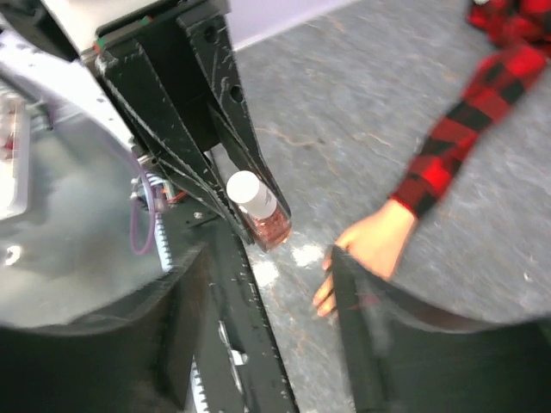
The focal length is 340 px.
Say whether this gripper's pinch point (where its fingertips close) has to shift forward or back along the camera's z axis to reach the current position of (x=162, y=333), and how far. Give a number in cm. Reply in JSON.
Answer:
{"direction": "back", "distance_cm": 6.5}

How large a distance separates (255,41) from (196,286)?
69.4 centimetres

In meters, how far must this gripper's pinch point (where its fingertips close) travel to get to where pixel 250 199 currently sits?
0.026

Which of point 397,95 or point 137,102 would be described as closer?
point 137,102

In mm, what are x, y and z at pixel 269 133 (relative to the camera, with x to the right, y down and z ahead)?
(-7, -133, 609)

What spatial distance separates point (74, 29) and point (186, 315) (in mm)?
141

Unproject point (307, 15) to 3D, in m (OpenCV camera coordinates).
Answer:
(0.071, -0.403, 0.704)

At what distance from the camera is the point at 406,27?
2.116 feet

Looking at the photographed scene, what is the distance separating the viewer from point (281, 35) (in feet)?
2.277

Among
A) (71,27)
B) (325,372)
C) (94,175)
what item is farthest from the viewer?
(94,175)

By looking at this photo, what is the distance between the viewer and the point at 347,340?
0.374ft

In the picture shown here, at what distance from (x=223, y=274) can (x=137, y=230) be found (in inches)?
7.01

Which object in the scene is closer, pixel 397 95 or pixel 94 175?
pixel 397 95

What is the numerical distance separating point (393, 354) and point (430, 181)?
450 millimetres

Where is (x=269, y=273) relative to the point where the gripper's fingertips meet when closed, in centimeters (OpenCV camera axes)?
(-0.4, 8.0, 36.7)

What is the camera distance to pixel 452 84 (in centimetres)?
58.0

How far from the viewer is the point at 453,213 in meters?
0.500

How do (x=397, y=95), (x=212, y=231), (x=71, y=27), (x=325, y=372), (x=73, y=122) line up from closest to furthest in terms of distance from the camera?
(x=71, y=27)
(x=325, y=372)
(x=212, y=231)
(x=397, y=95)
(x=73, y=122)

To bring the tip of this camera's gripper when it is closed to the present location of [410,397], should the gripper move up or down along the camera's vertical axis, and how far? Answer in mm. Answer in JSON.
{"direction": "down", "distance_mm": 18}

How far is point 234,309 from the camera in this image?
502 mm

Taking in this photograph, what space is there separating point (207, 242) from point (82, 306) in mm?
229

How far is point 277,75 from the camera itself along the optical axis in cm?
65.6

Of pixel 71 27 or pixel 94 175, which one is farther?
pixel 94 175

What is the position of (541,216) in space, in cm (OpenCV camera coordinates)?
(38.3, 1.3, 47.7)

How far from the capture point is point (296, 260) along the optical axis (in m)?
0.516

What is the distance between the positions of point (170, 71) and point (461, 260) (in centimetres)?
45.9

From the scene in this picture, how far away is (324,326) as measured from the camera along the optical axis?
0.474m
